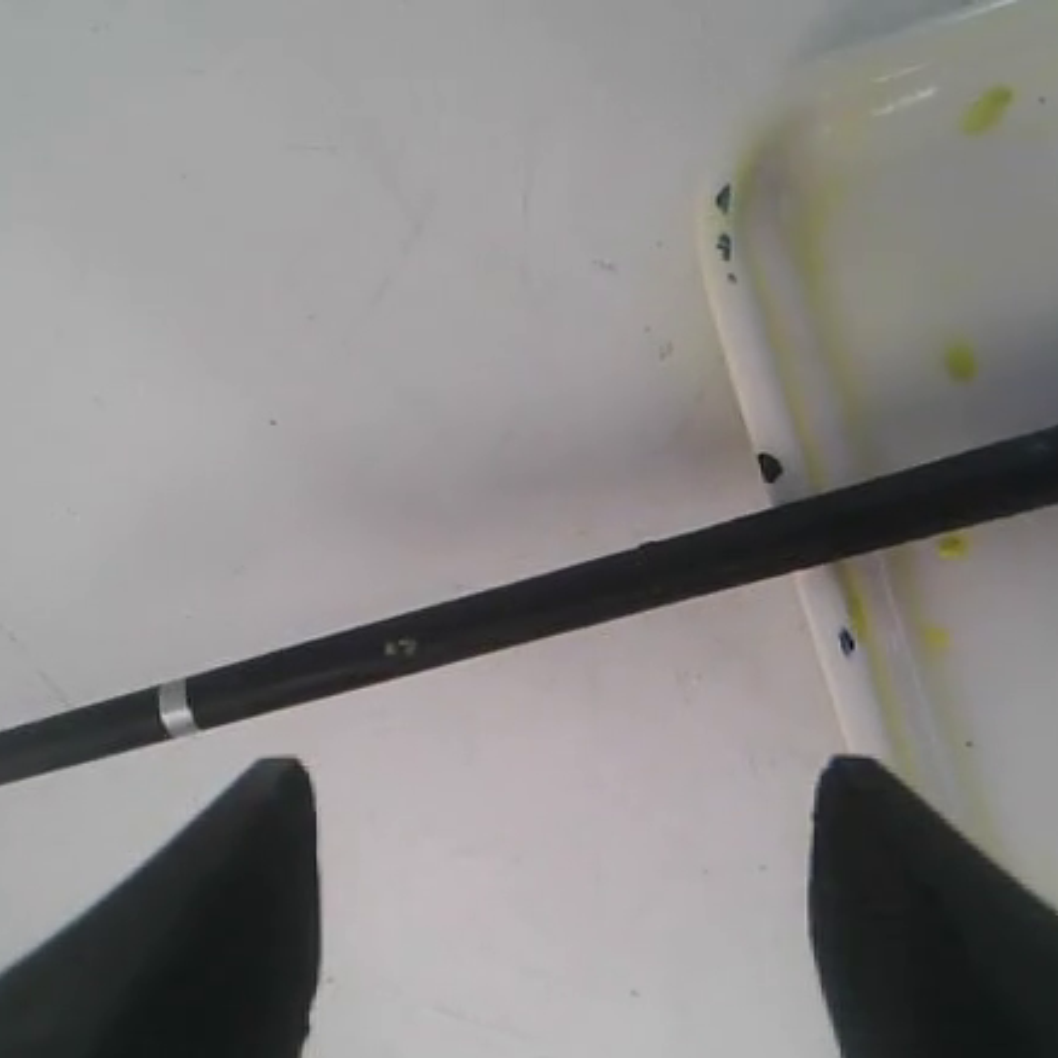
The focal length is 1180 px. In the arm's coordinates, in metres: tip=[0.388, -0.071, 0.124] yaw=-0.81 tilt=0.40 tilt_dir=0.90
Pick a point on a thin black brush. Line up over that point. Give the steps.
Thin black brush: pixel (578, 590)
Spot straight below the gripper: (590, 714)
Gap right in the picture: about -0.001 m
Gap up in the picture: about 0.023 m
Picture right, in the arm's axes = (cos(yaw), sin(yaw)) = (cos(-0.81), sin(-0.81)) = (0.689, -0.724)
Picture up, in the arm's axes = (-sin(yaw), cos(yaw)) = (0.724, 0.689)
Move = gap right * picture right + gap up * picture up = -0.001 * (0.689, -0.724) + 0.023 * (0.724, 0.689) = (0.016, 0.017) m
Target = tip + move = (0.388, -0.071) + (0.016, 0.017) = (0.404, -0.054) m
Length of the move = sqrt(0.016^2 + 0.017^2) = 0.023 m
Lined up before moving (within 0.02 m)? 0.023 >= 0.02, so no
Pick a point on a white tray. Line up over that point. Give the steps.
White tray: pixel (786, 486)
Spot straight below the gripper: (590, 714)
Gap right in the picture: about 0.035 m
Gap up in the picture: about 0.043 m
Picture right, in the arm's axes = (cos(yaw), sin(yaw)) = (cos(-0.81), sin(-0.81)) = (0.689, -0.724)
Picture up, in the arm's axes = (-sin(yaw), cos(yaw)) = (0.724, 0.689)
Move = gap right * picture right + gap up * picture up = 0.035 * (0.689, -0.724) + 0.043 * (0.724, 0.689) = (0.055, 0.004) m
Target = tip + move = (0.388, -0.071) + (0.055, 0.004) = (0.443, -0.067) m
Length of the move = sqrt(0.055^2 + 0.004^2) = 0.055 m
Lined up before moving (within 0.02 m)? 0.055 >= 0.02, so no
